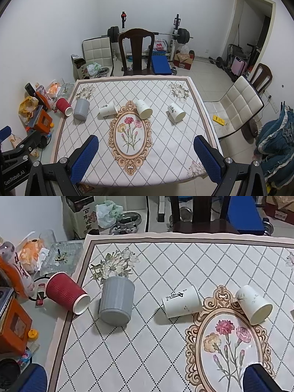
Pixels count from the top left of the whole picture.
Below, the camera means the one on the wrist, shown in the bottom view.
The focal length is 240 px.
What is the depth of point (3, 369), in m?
0.524
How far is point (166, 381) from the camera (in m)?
0.495
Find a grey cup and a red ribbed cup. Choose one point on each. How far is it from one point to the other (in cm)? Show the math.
Grey cup: at (116, 300), depth ≈ 55.5 cm
Red ribbed cup: at (66, 292), depth ≈ 59.2 cm
Gap across the image ≈ 13.6 cm
Depth gap = 59.2 - 55.5 = 3.7 cm
Total distance = √(gap across the image² + depth gap²) = √(13.6² + 3.7²) = 14.1 cm
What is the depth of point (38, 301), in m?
0.664
